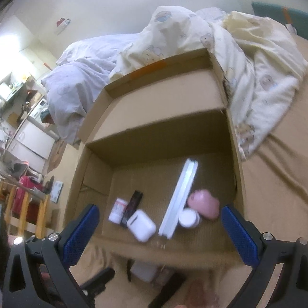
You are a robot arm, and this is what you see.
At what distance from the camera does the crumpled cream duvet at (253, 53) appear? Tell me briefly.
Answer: Approximately 24.4 centimetres.
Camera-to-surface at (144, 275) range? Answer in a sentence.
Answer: I'd estimate 17.2 centimetres.
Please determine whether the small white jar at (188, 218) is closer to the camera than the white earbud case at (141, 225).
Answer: yep
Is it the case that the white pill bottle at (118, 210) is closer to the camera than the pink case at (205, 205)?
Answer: nope
